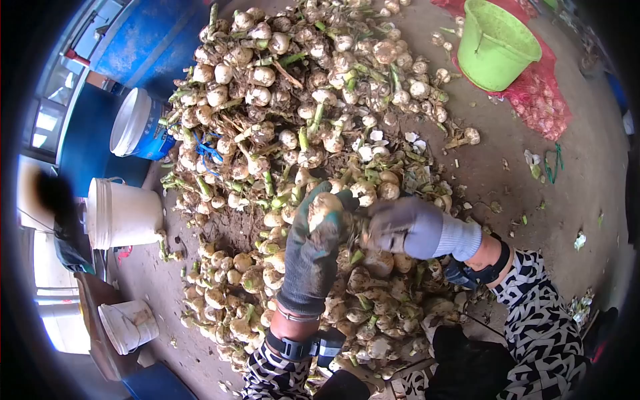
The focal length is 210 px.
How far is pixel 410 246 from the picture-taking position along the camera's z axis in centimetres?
22.3

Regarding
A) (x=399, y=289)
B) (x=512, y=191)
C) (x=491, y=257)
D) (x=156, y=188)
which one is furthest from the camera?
(x=156, y=188)

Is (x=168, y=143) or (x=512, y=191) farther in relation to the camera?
(x=168, y=143)

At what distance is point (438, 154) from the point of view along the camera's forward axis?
512 millimetres

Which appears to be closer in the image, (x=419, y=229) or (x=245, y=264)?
(x=419, y=229)

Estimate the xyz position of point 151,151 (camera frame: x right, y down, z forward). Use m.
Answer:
(-0.723, -0.184, 0.584)

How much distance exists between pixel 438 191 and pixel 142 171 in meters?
1.300

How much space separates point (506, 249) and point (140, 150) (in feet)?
3.565

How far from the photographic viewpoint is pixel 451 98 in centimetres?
51.5

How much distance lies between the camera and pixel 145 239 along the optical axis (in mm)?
632

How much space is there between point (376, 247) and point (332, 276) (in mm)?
73

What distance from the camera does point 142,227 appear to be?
0.615m

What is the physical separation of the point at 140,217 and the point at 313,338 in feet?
2.905

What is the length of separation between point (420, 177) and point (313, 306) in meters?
0.401

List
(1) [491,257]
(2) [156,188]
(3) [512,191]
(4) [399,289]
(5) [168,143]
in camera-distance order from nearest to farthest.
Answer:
(1) [491,257] < (4) [399,289] < (3) [512,191] < (5) [168,143] < (2) [156,188]

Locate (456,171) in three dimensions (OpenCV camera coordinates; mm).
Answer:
(357, -71, 498)

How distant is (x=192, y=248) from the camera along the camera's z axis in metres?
0.658

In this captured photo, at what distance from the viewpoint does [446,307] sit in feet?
1.364

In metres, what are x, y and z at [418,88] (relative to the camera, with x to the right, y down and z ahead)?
(0.231, -0.283, 0.449)

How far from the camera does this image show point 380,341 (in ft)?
1.287

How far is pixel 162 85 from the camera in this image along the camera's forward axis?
566 mm

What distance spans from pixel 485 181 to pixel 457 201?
0.417 ft
